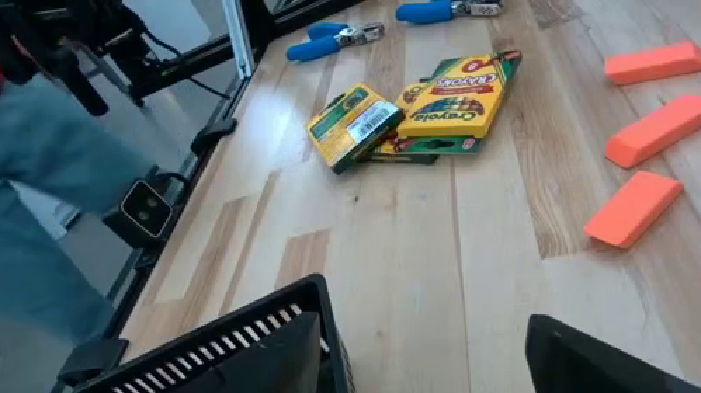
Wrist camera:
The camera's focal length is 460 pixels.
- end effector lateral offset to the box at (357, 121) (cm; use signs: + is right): -3.1
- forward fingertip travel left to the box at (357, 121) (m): 0.299
